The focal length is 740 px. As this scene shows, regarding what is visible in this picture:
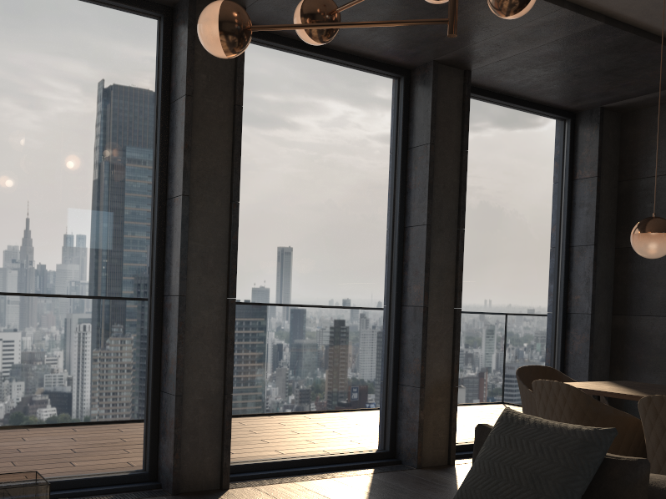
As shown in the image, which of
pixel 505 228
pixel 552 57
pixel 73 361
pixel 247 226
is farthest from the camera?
pixel 505 228

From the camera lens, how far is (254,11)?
4.79 m

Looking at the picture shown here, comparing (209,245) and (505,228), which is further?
(505,228)

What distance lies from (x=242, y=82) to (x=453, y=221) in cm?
195

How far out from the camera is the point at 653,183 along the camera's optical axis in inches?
256

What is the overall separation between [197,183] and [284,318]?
1169mm

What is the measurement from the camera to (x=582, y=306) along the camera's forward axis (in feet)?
21.6

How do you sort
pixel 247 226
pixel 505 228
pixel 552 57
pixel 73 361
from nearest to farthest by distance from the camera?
pixel 73 361
pixel 247 226
pixel 552 57
pixel 505 228

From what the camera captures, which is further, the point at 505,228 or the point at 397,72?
the point at 505,228

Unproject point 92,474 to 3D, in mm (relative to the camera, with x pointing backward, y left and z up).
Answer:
(-4316, 1460, -1359)

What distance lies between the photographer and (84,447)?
430 cm

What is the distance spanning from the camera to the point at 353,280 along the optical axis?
5462 millimetres

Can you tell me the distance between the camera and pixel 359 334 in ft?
17.9

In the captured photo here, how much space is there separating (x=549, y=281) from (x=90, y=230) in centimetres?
408

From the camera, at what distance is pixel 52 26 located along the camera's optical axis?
436cm

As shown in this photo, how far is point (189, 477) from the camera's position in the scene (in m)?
4.38

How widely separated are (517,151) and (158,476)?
13.2ft

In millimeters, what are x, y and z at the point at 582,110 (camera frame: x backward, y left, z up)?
(-6779, -2209, 1221)

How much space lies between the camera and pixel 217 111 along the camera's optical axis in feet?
15.2

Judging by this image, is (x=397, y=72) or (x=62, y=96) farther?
(x=397, y=72)

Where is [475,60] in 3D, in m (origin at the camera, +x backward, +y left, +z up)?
(-5.57, -1.03, 1.37)

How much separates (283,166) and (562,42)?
2055 mm

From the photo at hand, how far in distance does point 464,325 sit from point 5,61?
12.6 feet
